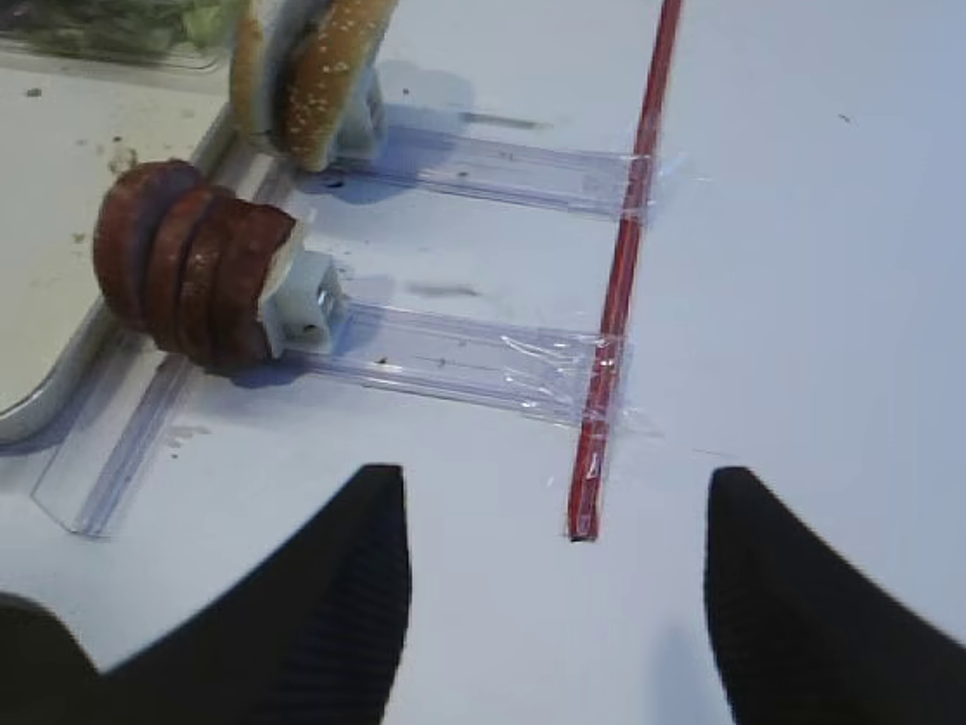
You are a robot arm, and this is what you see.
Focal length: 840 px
**Question:** How far off are the gripper fingertips from the red strip @ <632, 203> in mm? Roughly is fine.
**Answer:** 291 millimeters

**Question:** Which way to the patties @ <193, 263> from the tool tip, left or right?
**Answer:** left

**Question:** I need the approach-axis distance from the fingertips to the patties @ <193, 263>. I need it in mm. Roughly is fine.
**Answer:** 178 millimeters

